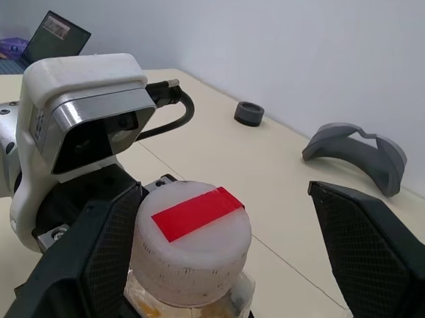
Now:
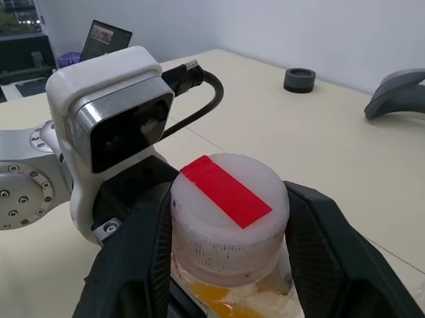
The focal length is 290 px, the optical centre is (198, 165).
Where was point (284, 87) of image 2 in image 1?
[235, 118]
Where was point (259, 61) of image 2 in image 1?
[213, 88]
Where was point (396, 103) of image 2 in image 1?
[328, 150]
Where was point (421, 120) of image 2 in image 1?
[345, 168]
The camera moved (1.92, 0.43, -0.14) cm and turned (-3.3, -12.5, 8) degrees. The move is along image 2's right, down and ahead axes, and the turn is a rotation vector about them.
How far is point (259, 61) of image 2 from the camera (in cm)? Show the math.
In image 1: (213, 88)
Lens distortion: small
Corrected for the turn = (213, 88) rotated by (3.3, 12.5, -8) degrees = (266, 61)
Parallax in x = 266 - 259 = 7 px, too small to triangulate
Estimated depth ≈ 79.3 cm
